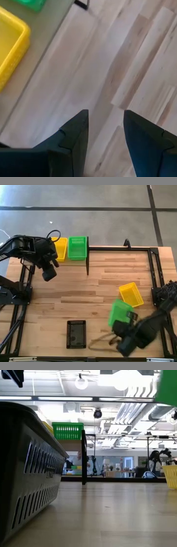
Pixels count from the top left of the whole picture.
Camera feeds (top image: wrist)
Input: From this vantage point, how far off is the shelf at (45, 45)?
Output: 9.4 in.
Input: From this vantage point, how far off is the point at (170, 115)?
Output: 15.9 in.
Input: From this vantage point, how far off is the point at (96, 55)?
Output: 15.4 in.
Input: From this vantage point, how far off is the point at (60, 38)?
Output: 15.2 in.
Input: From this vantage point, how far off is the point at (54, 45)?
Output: 15.2 in.
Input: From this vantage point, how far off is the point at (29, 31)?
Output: 7.4 in.
